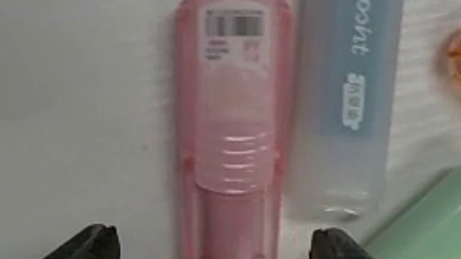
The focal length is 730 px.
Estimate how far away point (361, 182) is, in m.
0.178
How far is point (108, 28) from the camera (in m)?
0.169
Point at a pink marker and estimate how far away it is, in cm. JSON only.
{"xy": [232, 21], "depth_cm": 16.7}
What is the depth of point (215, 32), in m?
0.167
